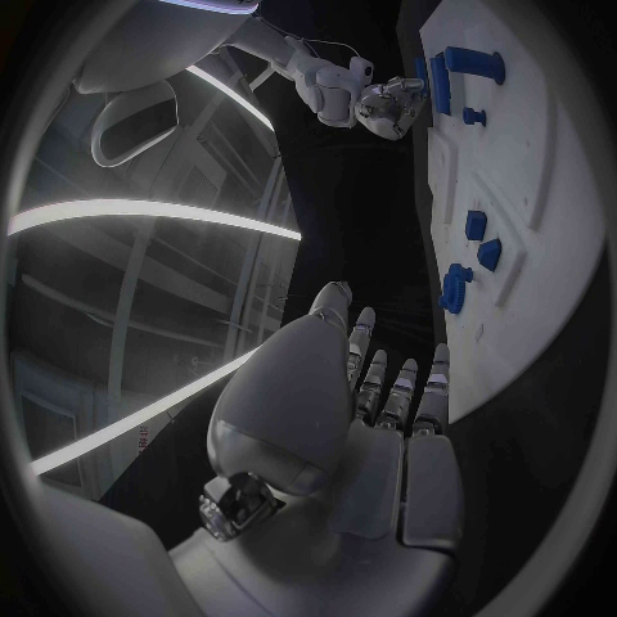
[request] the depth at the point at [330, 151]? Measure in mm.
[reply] Along the camera's viewing axis, the point at [330, 151] is 1029 millimeters out.
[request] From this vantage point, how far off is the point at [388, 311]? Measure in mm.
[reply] The photo places the point at [388, 311] at a depth of 1096 millimeters.
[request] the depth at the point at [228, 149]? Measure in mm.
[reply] The point at [228, 149] appears at a camera distance of 1899 millimeters.
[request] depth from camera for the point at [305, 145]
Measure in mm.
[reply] The distance from the camera to the point at [305, 145] comes out to 1116 millimeters.
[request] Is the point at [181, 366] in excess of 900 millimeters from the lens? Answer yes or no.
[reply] yes
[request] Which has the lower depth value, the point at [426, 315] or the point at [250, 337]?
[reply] Weighing the point at [426, 315] against the point at [250, 337] for camera distance, the nearer is the point at [426, 315].
